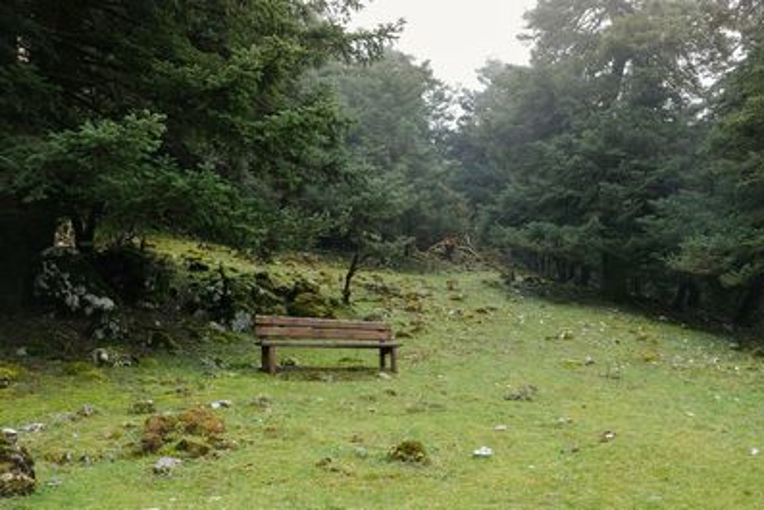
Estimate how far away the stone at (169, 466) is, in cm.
676.2
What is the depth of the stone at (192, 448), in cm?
743.4
